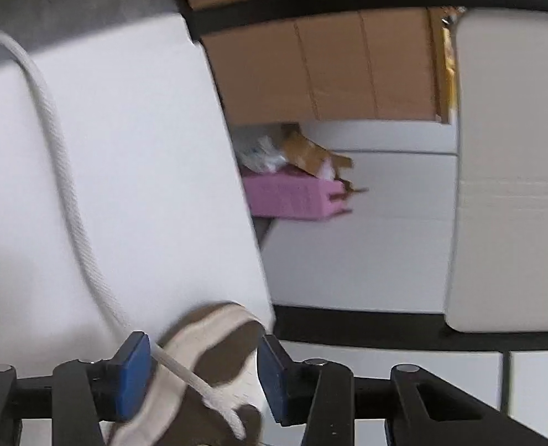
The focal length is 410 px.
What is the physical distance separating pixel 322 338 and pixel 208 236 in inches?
7.81

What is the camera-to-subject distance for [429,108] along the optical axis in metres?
0.852

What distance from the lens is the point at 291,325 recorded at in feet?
1.464

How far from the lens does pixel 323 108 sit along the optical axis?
0.940m

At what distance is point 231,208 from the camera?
1.102 feet

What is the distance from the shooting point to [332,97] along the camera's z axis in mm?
916

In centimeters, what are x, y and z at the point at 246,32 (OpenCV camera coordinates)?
(-4.9, -43.1, 86.9)

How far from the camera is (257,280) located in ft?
1.281

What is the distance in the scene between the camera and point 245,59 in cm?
91.7

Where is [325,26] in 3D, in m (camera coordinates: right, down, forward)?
(0.122, -0.414, 0.810)

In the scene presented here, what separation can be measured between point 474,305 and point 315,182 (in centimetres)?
77.2

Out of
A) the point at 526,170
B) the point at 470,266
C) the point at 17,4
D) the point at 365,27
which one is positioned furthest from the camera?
the point at 365,27

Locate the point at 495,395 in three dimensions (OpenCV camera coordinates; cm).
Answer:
(44.4, 31.8, 67.2)

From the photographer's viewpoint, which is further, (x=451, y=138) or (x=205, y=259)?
(x=451, y=138)

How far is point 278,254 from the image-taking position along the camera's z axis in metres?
1.128

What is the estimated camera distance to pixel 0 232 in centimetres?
14.3

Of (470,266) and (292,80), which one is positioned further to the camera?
(292,80)

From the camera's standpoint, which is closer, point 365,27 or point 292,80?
point 365,27

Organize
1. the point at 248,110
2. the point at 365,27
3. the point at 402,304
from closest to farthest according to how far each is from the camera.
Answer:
the point at 365,27, the point at 402,304, the point at 248,110

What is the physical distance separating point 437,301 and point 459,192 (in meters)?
0.652

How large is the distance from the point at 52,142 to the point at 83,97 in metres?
0.031

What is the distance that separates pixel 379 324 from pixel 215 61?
0.762 metres

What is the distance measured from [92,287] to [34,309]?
0.038 metres
